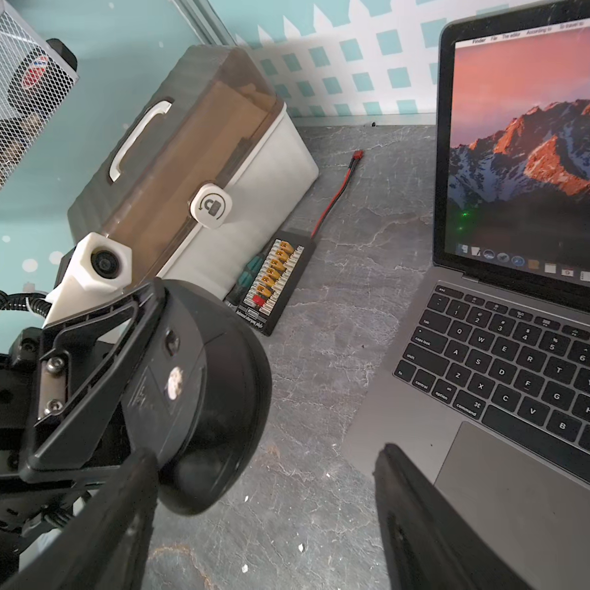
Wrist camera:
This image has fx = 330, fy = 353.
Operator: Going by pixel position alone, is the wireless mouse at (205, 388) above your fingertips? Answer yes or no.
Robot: yes
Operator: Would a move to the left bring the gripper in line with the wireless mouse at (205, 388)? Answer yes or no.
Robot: yes
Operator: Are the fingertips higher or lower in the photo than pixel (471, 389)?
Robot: lower
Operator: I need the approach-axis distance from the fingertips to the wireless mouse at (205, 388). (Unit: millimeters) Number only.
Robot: 11
